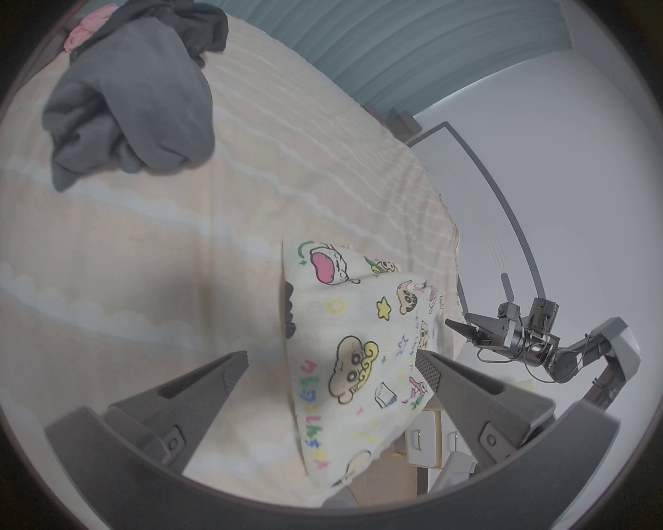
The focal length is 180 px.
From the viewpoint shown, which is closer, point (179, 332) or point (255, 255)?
point (179, 332)

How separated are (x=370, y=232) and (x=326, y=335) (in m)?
0.214

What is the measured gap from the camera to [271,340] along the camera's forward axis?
0.118 metres

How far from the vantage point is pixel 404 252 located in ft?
1.271

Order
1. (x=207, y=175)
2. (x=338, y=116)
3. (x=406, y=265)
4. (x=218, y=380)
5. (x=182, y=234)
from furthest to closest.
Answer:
1. (x=338, y=116)
2. (x=406, y=265)
3. (x=207, y=175)
4. (x=182, y=234)
5. (x=218, y=380)

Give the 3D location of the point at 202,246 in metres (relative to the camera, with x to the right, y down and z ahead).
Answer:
(-0.089, -0.013, 0.107)

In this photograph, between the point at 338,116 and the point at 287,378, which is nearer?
the point at 287,378

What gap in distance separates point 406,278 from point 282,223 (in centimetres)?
15.2

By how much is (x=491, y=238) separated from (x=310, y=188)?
1.054 metres

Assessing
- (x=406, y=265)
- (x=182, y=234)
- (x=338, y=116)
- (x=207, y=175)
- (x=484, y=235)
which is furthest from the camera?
(x=484, y=235)

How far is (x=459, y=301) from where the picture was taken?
79.4 centimetres

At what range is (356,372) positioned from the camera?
11.2 centimetres

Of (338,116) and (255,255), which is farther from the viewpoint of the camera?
(338,116)

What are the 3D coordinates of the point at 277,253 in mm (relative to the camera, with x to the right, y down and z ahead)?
(-46, -10, 150)

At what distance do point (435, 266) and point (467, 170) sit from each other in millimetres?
881

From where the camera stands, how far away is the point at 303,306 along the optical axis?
11.9 cm

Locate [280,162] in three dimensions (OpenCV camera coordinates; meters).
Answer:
(-0.061, -0.124, 0.194)

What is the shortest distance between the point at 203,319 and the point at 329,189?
22.6 centimetres

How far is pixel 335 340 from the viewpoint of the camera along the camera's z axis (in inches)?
4.47

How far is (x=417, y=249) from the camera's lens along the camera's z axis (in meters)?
0.461

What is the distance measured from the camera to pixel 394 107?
1216 mm

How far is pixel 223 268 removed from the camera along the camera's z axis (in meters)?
0.113

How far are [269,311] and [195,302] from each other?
0.171 feet
